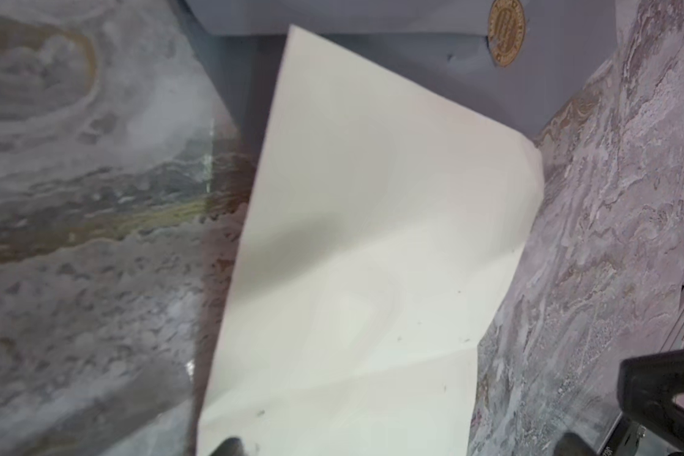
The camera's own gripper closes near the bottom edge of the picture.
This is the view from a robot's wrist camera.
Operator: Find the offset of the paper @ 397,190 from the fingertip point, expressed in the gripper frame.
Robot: Left 0.2 cm, up 3.7 cm and forward 5.9 cm.
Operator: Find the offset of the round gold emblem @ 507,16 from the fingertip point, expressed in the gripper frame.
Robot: Right 4.2 cm, up 8.2 cm and forward 12.2 cm.
